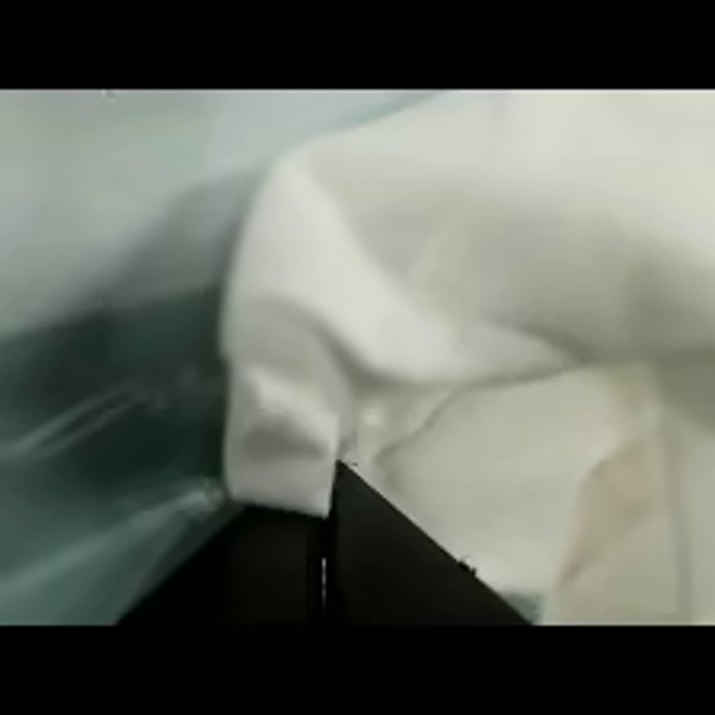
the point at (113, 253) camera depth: 11.7 cm.
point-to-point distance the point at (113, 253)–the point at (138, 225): 0.6 cm.
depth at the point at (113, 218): 11.4 cm.
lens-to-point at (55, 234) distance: 11.0 cm.
